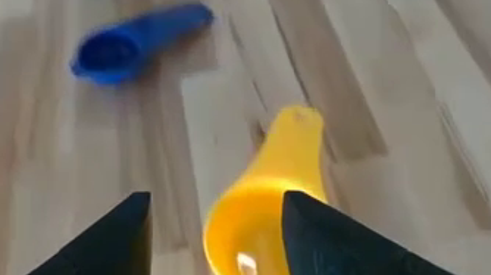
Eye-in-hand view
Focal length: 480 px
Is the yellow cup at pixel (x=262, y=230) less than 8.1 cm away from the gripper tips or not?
No.
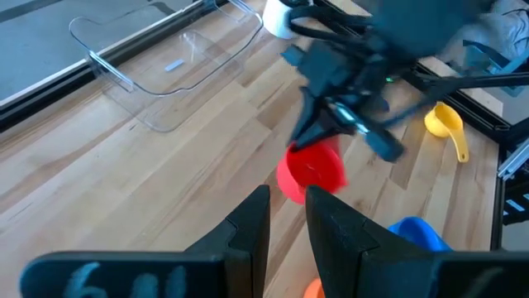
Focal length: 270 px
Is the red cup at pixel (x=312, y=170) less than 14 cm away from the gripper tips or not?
No.
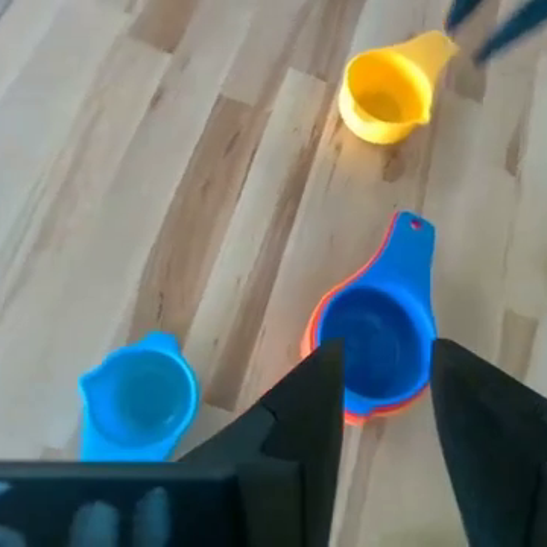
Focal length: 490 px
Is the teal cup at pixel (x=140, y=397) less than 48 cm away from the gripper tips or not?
Yes.
